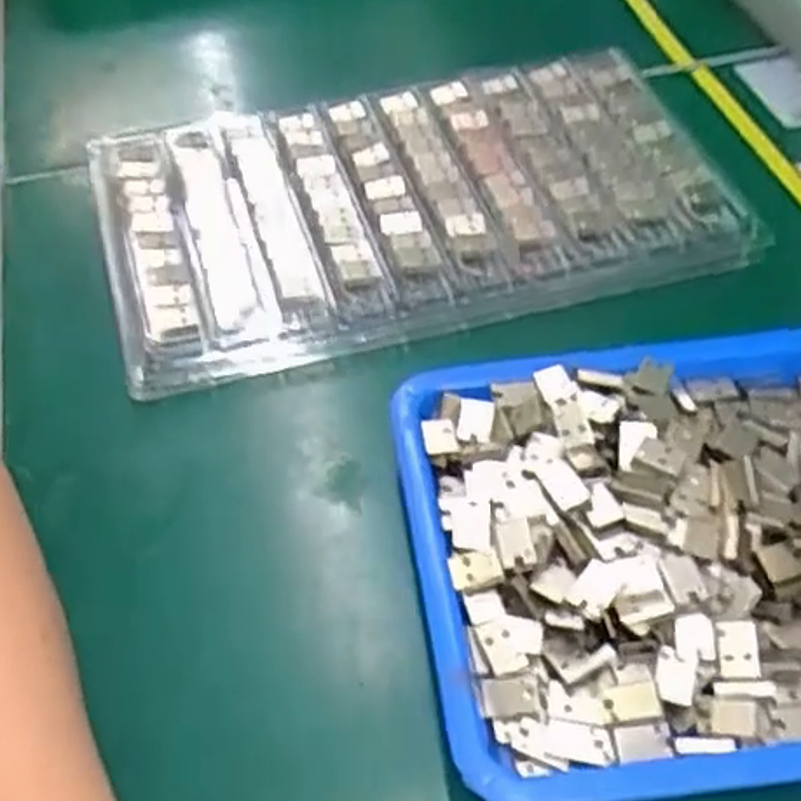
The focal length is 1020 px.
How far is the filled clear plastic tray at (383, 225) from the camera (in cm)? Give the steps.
Endpoints: (109, 285), (703, 152)
Actual size ≈ 29.7 cm
Apparent size = √((703 - 109)² + (285 - 152)²) = 609 px
Depth = focal length · actual size / apparent size = 1020 · 29.7 / 609 = 49.7 cm
